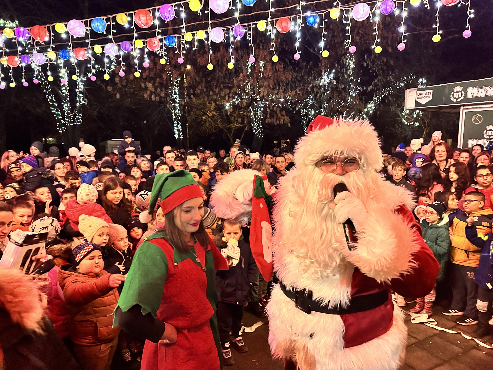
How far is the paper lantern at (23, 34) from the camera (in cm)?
600.0
